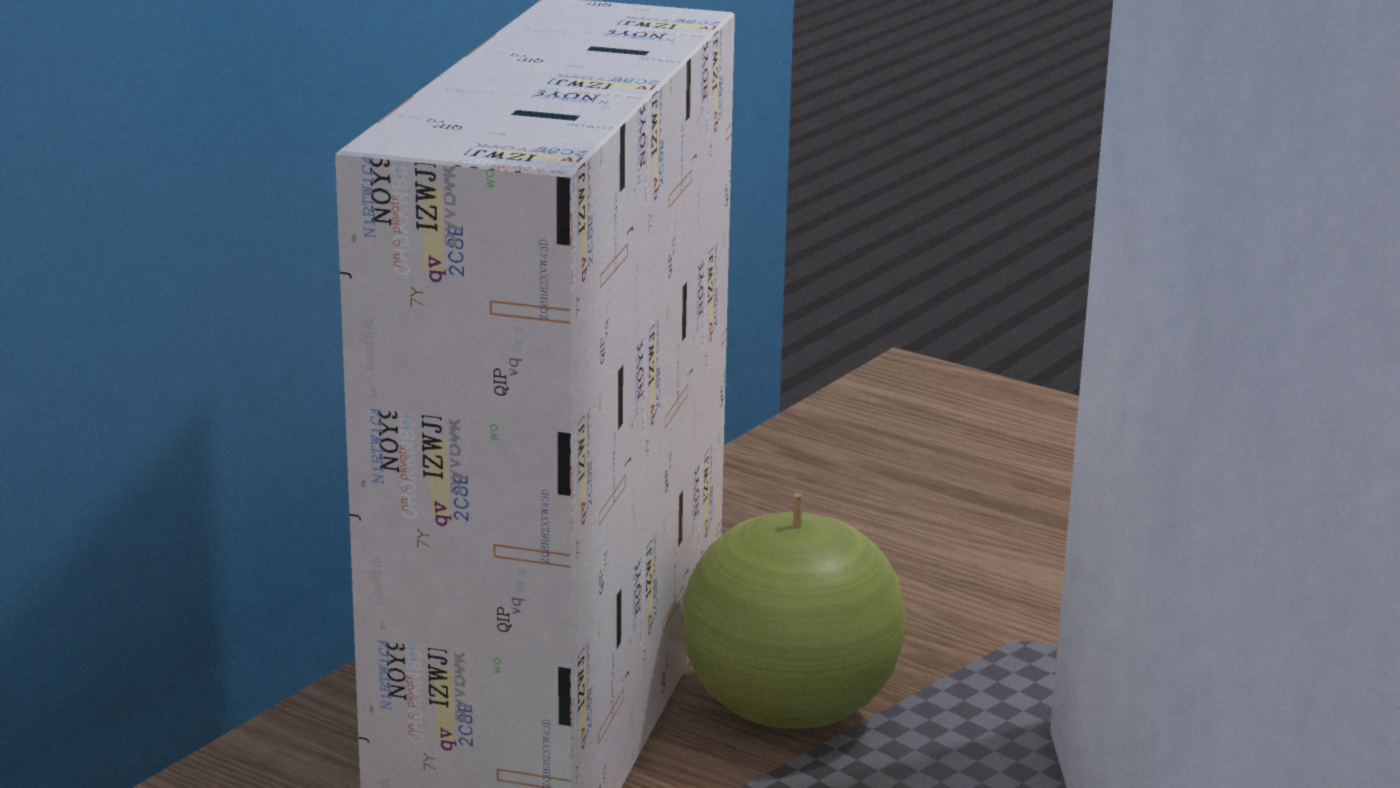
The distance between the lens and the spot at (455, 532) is 62.4 centimeters.
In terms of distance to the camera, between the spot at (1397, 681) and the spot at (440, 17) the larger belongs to the spot at (440, 17).
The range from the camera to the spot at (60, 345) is 72.2 centimeters.
